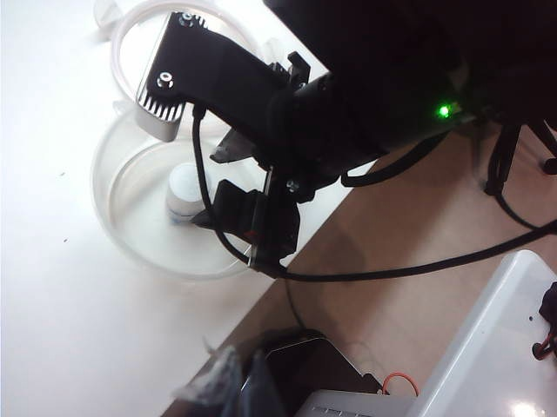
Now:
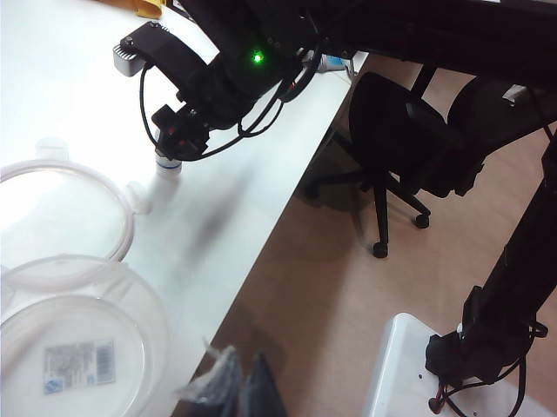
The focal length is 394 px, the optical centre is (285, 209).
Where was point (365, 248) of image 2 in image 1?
[476, 182]
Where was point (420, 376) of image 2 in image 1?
[531, 318]
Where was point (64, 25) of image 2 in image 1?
out of view
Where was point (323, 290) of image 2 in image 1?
[418, 214]
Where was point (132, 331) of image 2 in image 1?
hidden
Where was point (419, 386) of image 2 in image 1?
[528, 327]
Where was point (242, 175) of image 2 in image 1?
hidden
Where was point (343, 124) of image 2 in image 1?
hidden
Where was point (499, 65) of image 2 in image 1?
moved
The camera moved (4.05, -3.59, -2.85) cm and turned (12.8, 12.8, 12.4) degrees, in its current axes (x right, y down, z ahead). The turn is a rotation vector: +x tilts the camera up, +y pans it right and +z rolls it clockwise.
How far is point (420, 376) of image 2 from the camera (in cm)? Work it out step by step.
In image 1: (531, 318)
Lens distortion: small
Corrected for the turn = (531, 318) rotated by (-12.8, -12.8, -12.4) degrees = (460, 355)
Parallax in x = 460 − 420 = 40 px
Pixels from centre = 460 − 285 = 175 px
Depth = (focal length × move right − pixels from centre × move ahead) ÷ parallax = (394 × 4.05 − 175 × (-2.85)) ÷ 40 = (1595.7 − (-498.75)) ÷ 40 = 2094.45 ÷ 40 = 52.4 cm
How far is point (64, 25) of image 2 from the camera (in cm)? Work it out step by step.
In image 1: out of view, so can't triangulate
Depth ≈ 58.9 cm
